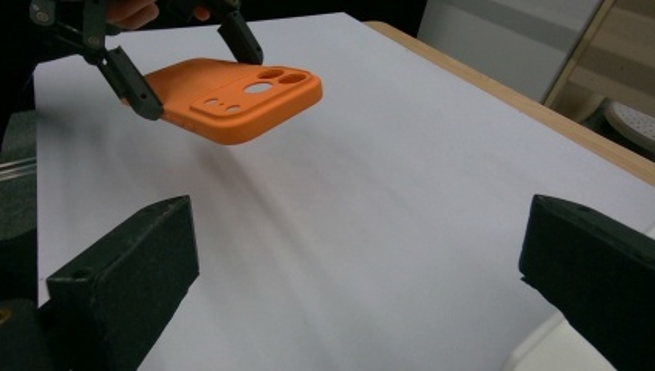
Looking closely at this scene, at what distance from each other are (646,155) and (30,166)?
2.482 metres

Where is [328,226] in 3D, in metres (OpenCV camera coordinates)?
(0.001, 0.032, 0.258)

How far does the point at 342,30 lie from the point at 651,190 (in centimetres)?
48.3

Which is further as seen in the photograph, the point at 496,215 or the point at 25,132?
the point at 25,132

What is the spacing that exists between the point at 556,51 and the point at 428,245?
140.0 centimetres

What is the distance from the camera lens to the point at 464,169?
1.072 ft

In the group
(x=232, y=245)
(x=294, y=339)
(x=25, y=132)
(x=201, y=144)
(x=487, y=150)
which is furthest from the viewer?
(x=25, y=132)

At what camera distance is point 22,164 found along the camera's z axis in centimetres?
117.6

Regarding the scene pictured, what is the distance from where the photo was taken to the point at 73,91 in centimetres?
36.2

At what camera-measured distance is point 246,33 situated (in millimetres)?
234

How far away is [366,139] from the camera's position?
34.8cm

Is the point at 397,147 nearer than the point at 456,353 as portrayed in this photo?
No

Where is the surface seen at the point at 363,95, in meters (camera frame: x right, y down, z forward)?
(0.046, -0.112, 0.420)

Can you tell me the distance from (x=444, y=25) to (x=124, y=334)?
184.6 cm

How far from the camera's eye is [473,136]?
0.372 metres

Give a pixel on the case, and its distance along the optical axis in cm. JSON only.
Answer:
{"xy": [232, 96], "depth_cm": 18.4}

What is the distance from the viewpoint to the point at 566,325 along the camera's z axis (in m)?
0.211

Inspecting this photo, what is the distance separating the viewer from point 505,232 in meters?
0.270
